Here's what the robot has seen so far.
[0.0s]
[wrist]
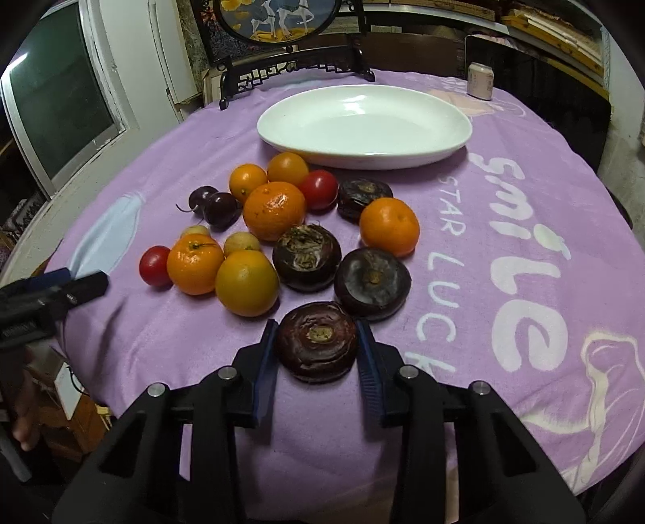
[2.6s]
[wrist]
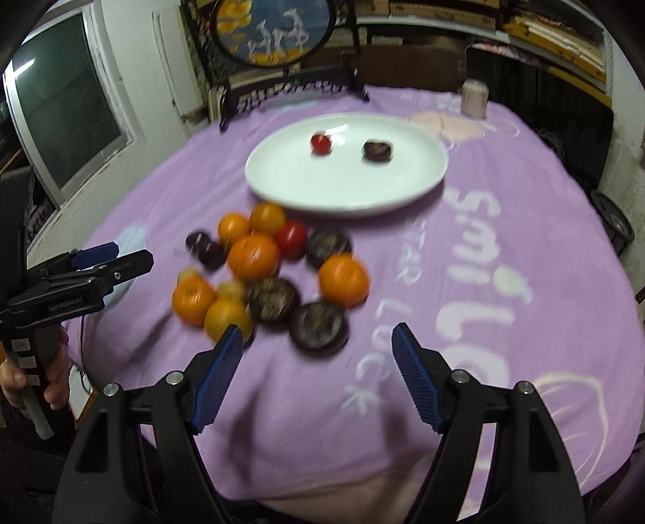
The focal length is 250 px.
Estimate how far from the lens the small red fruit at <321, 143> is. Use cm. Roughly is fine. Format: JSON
{"result_cm": 31}
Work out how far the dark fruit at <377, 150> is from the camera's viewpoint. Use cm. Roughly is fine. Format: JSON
{"result_cm": 29}
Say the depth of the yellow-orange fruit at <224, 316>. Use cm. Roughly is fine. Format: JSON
{"result_cm": 16}
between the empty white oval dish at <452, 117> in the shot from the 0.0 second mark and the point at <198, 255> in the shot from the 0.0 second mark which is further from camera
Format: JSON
{"result": "empty white oval dish at <452, 117> in the shot from the 0.0 second mark"}
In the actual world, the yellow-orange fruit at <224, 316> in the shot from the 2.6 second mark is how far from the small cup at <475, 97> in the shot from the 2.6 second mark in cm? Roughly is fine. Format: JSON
{"result_cm": 62}
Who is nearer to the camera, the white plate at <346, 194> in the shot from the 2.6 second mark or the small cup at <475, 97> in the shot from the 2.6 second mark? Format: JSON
{"result": "white plate"}
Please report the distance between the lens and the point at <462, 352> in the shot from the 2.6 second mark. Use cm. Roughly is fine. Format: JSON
{"result_cm": 15}
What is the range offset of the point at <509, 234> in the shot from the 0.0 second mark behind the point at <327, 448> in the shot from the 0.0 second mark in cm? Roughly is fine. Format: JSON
{"result_cm": 6}
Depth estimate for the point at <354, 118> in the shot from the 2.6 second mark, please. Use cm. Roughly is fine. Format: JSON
{"result_cm": 36}
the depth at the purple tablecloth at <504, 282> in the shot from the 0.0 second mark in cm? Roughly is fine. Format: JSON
{"result_cm": 13}
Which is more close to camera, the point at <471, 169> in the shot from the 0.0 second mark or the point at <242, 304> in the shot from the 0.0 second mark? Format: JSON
{"result": "point at <242, 304> in the shot from the 0.0 second mark"}
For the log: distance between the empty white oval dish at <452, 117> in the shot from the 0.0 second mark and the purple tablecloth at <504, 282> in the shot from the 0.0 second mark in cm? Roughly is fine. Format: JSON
{"result_cm": 23}
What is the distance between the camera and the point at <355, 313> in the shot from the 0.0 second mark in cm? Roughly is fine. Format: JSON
{"result_cm": 12}
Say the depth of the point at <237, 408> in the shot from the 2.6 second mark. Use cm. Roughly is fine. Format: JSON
{"result_cm": 14}
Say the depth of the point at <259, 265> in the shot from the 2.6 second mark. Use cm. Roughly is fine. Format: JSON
{"result_cm": 19}
